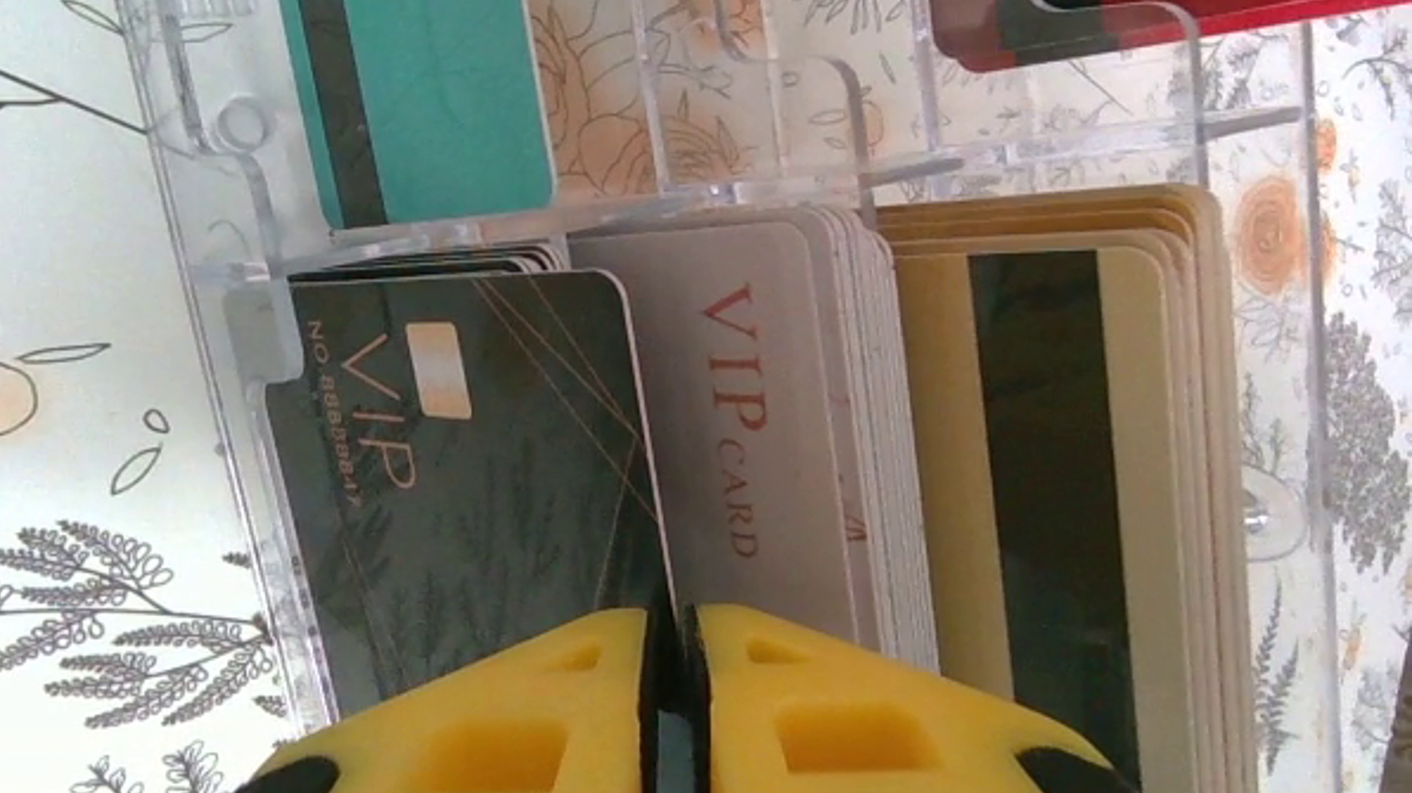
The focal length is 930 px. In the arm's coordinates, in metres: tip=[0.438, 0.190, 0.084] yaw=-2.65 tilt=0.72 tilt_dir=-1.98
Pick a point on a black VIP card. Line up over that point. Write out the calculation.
Black VIP card: pixel (465, 441)
Going straight down, the gripper lands at: (431, 517)
Offset right in the image ≈ -0.014 m (measured parallel to the ground, though from here the point appears right of the landing spot)
Offset up in the image ≈ 0.020 m
Image right, in the arm's axes = (cos(yaw), sin(yaw)) = (cos(-2.65), sin(-2.65)) = (-0.882, -0.472)
Image up, in the arm's axes = (-sin(yaw), cos(yaw)) = (0.472, -0.882)
Move = offset right × image right + offset up × image up = -0.014 × (-0.882, -0.472) + 0.020 × (0.472, -0.882) = (0.022, -0.011) m
New position = tip + move = (0.438, 0.190) + (0.022, -0.011) = (0.460, 0.179) m
Distance to move = √(0.022² + (-0.011)²) = 0.025 m
Lined up before the move (within 0.02 m)? 0.025 ≥ 0.02, so no
